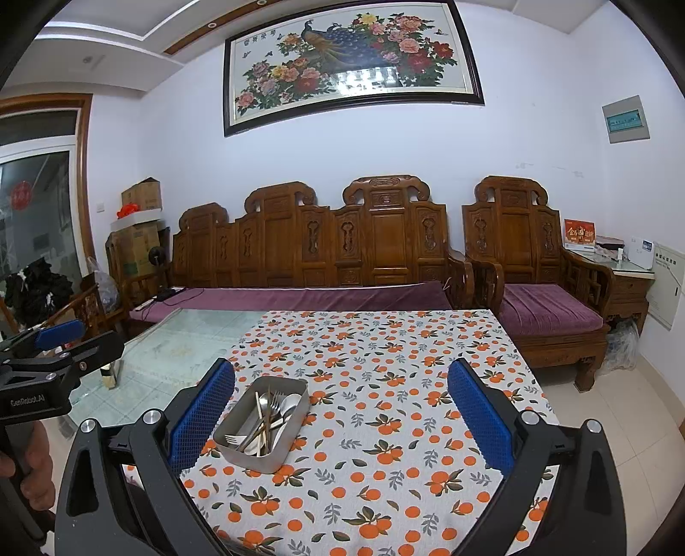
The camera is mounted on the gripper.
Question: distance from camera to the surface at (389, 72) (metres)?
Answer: About 1.234 m.

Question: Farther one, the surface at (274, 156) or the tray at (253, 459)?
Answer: The surface at (274, 156).

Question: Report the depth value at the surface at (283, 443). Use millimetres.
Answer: About 381 mm.

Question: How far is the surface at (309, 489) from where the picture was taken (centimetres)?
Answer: About 32.0 cm.

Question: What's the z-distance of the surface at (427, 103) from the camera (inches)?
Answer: About 50.0 in.

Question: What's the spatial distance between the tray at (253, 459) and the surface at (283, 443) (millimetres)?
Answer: About 63 mm.

